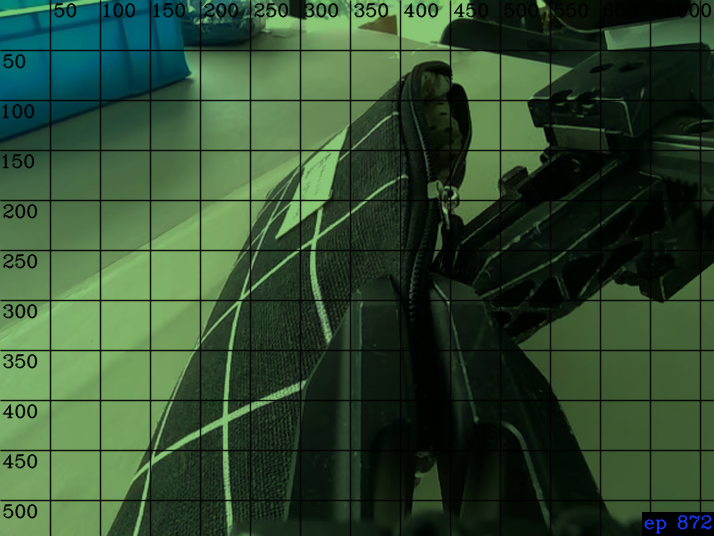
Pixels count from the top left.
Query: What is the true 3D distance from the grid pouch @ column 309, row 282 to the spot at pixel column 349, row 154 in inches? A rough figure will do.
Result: Around 2 inches
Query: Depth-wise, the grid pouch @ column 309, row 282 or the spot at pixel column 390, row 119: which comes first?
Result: The grid pouch @ column 309, row 282
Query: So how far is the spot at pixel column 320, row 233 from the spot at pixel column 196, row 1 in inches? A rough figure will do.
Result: Around 22 inches
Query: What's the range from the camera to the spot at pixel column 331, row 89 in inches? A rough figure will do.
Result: Around 19 inches
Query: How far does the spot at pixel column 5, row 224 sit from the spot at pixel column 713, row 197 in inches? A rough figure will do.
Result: Around 13 inches
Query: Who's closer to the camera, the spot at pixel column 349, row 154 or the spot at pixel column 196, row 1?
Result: The spot at pixel column 349, row 154
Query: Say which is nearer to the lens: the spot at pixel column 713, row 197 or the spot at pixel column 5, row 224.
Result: The spot at pixel column 713, row 197
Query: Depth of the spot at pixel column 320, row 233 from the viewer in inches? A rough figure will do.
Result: Around 6 inches
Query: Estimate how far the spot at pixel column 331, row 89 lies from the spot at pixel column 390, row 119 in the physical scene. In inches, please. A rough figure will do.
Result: Around 15 inches
